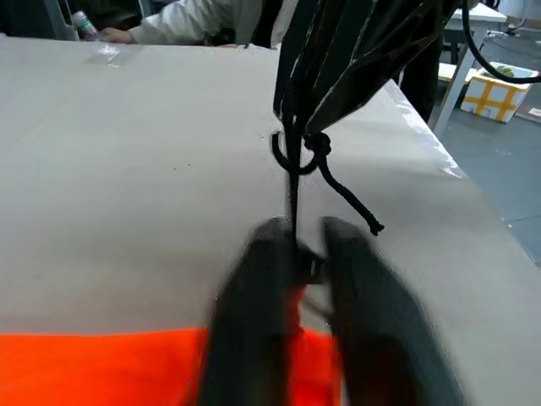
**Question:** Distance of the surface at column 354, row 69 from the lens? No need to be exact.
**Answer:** 8 centimetres.

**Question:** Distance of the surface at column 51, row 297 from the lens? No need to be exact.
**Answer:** 17 centimetres.

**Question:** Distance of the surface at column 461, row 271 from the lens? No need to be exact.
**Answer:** 20 centimetres.

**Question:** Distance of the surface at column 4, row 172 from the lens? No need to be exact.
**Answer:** 25 centimetres.

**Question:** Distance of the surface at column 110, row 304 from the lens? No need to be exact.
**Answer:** 17 centimetres.

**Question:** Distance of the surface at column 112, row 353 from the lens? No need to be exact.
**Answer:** 15 centimetres.

